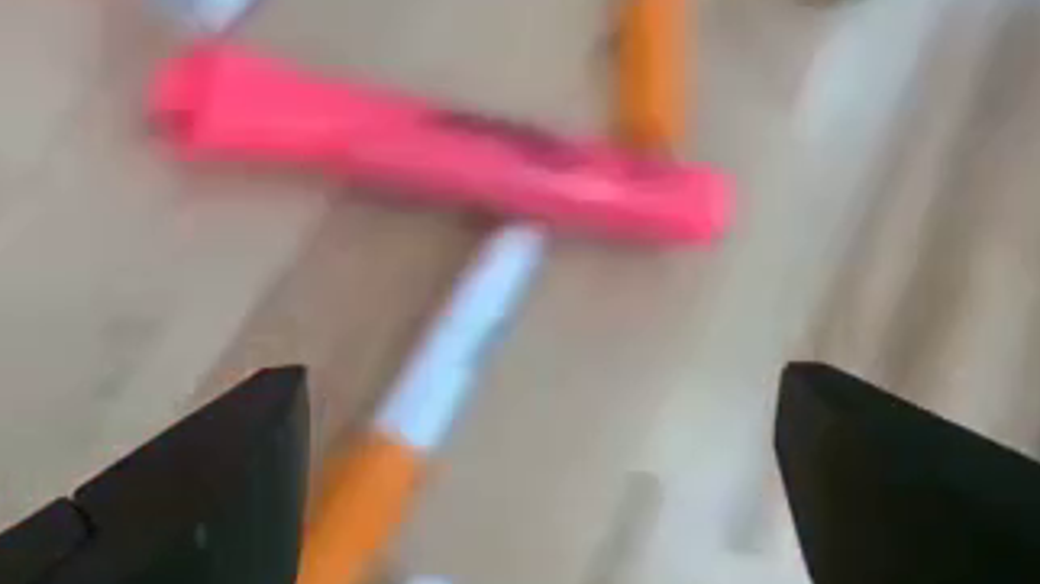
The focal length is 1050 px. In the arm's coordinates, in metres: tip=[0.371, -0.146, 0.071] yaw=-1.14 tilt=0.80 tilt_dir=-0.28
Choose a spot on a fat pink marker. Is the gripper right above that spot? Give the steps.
Fat pink marker: at (440, 156)
Spot straight below the gripper: (254, 441)
Gap right in the image: about 0.027 m
Gap up in the image: about 0.050 m
Image right, in the arm's axes = (cos(yaw), sin(yaw)) = (cos(-1.14), sin(-1.14)) = (0.418, -0.909)
Image up, in the arm's axes = (-sin(yaw), cos(yaw)) = (0.909, 0.418)
Move = gap right * image right + gap up * image up = 0.027 * (0.418, -0.909) + 0.050 * (0.909, 0.418) = (0.057, -0.004) m
Target = tip + move = (0.371, -0.146) + (0.057, -0.004) = (0.428, -0.150) m
Length of the move = sqrt(0.057^2 + (-0.004)^2) = 0.057 m
Lined up (within 0.02 m)? 0.057 >= 0.02, so no
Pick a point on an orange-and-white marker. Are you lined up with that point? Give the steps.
Orange-and-white marker: at (402, 424)
Spot straight below the gripper: (254, 441)
Gap right in the image: about 0.025 m
Gap up in the image: about 0.003 m
Image right, in the arm's axes = (cos(yaw), sin(yaw)) = (cos(-1.14), sin(-1.14)) = (0.418, -0.909)
Image up, in the arm's axes = (-sin(yaw), cos(yaw)) = (0.909, 0.418)
Move = gap right * image right + gap up * image up = 0.025 * (0.418, -0.909) + 0.003 * (0.909, 0.418) = (0.013, -0.021) m
Target = tip + move = (0.371, -0.146) + (0.013, -0.021) = (0.384, -0.167) m
Length of the move = sqrt(0.013^2 + (-0.021)^2) = 0.025 m
Lined up (within 0.02 m)? 0.025 >= 0.02, so no
